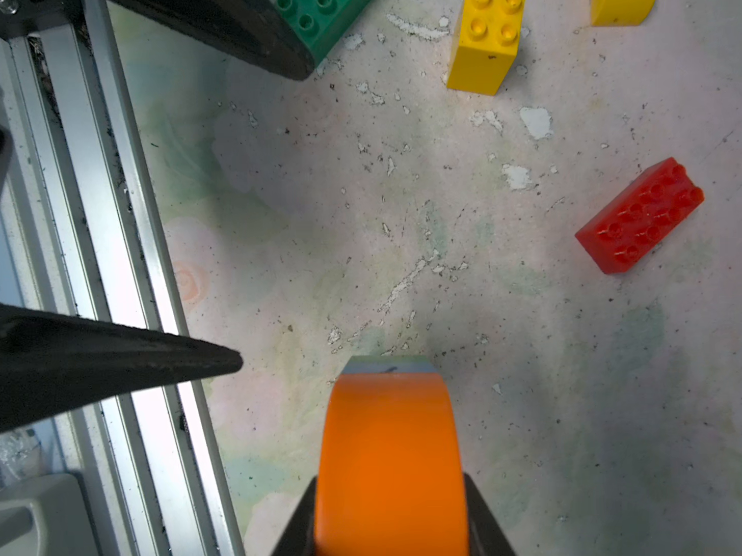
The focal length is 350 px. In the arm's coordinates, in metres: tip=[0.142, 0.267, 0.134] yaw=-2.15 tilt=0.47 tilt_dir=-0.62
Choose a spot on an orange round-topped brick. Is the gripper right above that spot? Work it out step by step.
Orange round-topped brick: pixel (389, 523)
Spot straight below the gripper: (383, 489)
Error right in the image ≈ 0.001 m
Error up in the image ≈ 0.006 m, after correcting for the viewing angle (in raw pixels, the point is below the landing spot)
Image right, in the arm's axes = (cos(yaw), sin(yaw)) = (cos(-2.15), sin(-2.15)) = (-0.547, -0.837)
Image up, in the arm's axes = (-sin(yaw), cos(yaw)) = (0.837, -0.547)
Move = error right * image right + error up * image up = 0.001 * (-0.547, -0.837) + 0.006 * (0.837, -0.547) = (0.004, -0.004) m
New position = tip + move = (0.142, 0.267) + (0.004, -0.004) = (0.146, 0.263) m
Distance to move = sqrt(0.004^2 + (-0.004)^2) = 0.006 m
Lined up (within 0.02 m)? 0.006 < 0.02, so yes
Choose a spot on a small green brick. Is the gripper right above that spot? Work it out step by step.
Small green brick: pixel (321, 3)
Spot straight below the gripper: (383, 489)
Error right in the image ≈ -0.036 m
Error up in the image ≈ 0.206 m
Image right, in the arm's axes = (cos(yaw), sin(yaw)) = (cos(-2.15), sin(-2.15)) = (-0.547, -0.837)
Image up, in the arm's axes = (-sin(yaw), cos(yaw)) = (0.837, -0.547)
Move = error right * image right + error up * image up = -0.036 * (-0.547, -0.837) + 0.206 * (0.837, -0.547) = (0.192, -0.083) m
New position = tip + move = (0.142, 0.267) + (0.192, -0.083) = (0.334, 0.184) m
Distance to move = sqrt(0.192^2 + (-0.083)^2) = 0.209 m
Lined up (within 0.02 m)? 0.209 >= 0.02, so no
